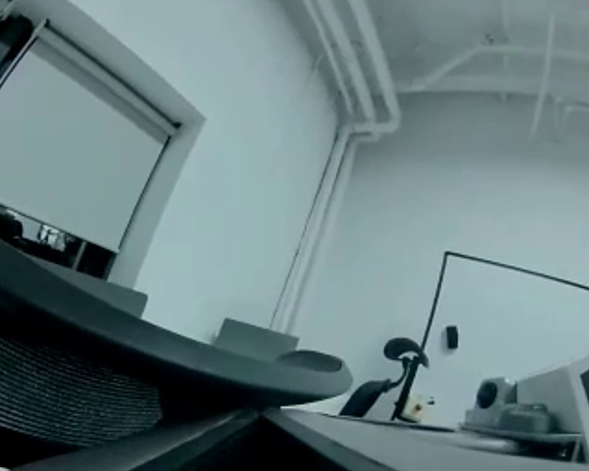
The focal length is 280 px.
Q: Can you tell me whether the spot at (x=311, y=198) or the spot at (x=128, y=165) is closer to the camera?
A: the spot at (x=128, y=165)
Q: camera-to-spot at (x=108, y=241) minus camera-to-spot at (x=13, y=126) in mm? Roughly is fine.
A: ~339 millimeters
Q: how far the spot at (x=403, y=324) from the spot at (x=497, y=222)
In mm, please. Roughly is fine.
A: ~935 millimeters
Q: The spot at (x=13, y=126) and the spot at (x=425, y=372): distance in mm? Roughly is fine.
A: ~1901 millimeters
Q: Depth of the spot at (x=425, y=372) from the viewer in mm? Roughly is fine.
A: ~1176 millimeters
